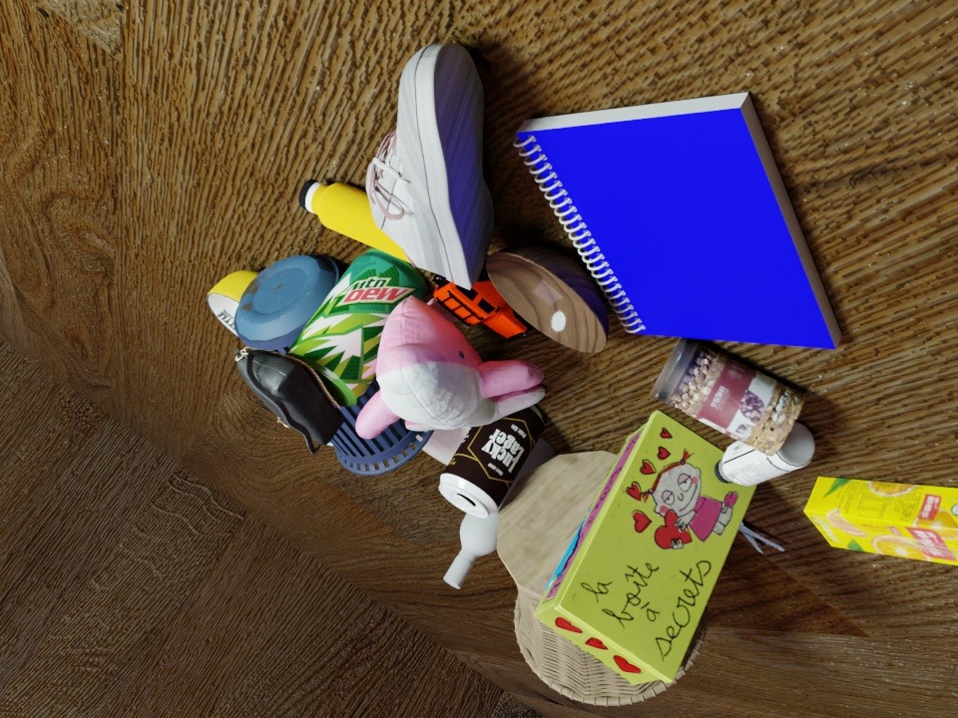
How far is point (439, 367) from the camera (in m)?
0.818
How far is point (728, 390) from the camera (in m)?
0.693
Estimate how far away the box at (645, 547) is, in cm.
83.9
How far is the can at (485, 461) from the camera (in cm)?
100.7
